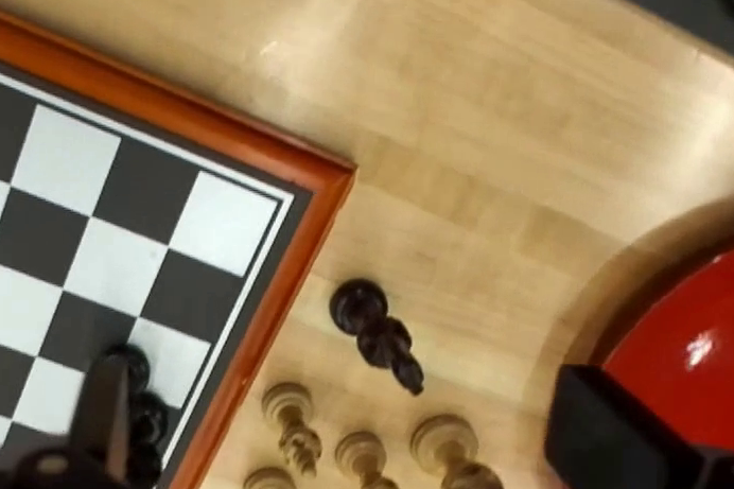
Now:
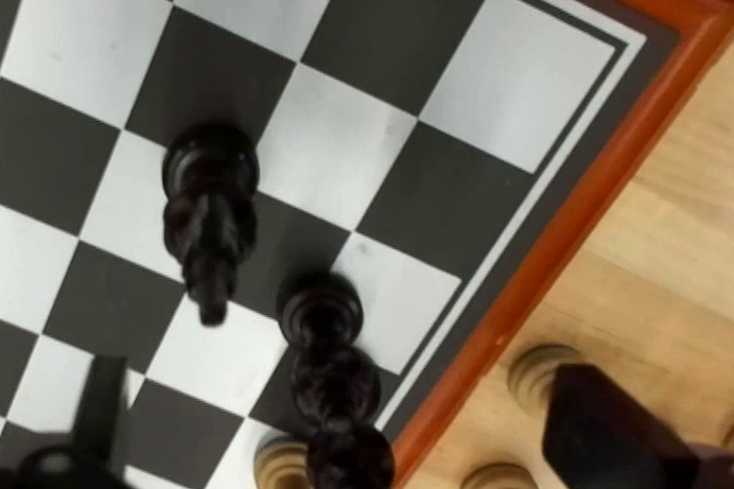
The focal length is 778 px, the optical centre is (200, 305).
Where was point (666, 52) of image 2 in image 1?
[308, 204]
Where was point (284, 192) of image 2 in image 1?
[91, 294]
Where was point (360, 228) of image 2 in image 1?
[142, 315]
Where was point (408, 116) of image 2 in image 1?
[162, 245]
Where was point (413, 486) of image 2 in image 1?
[206, 487]
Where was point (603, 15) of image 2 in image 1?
[266, 185]
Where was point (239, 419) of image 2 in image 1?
hidden
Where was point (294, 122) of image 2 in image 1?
[92, 252]
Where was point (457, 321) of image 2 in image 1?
[213, 371]
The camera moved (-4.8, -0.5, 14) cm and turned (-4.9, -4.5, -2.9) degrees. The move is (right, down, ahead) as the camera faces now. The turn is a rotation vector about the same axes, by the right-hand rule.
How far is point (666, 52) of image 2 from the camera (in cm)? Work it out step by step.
Match in image 1: (308, 204)
Lens distortion: small
With the camera's turn undone = (308, 204) rotated by (4.9, 4.5, 2.9) degrees = (380, 141)
Disparity in x = 380 - 666 = -286 px
Pixels from centre = 380 - 200 = 180 px
Depth = (focal length * move right - pixels from centre * move ahead) / disparity = (778 * (-4.8) - 180 * 14) / (-286) = (-3734.4 - 2520) / (-286) = -6254.4 / (-286) = 21.9 cm
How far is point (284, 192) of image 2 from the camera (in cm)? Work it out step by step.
Match in image 1: (91, 294)
Lens distortion: small
With the camera's turn undone = (91, 294) rotated by (4.9, 4.5, 2.9) degrees = (155, 224)
Disparity in x = 155 - 284 = -129 px
Pixels from centre = 155 - 200 = -45 px
Depth = (focal length * move right - pixels from centre * move ahead) / disparity = (778 * (-4.8) - (-45) * 14) / (-129) = (-3734.4 - (-630)) / (-129) = -3104.4 / (-129) = 24.1 cm
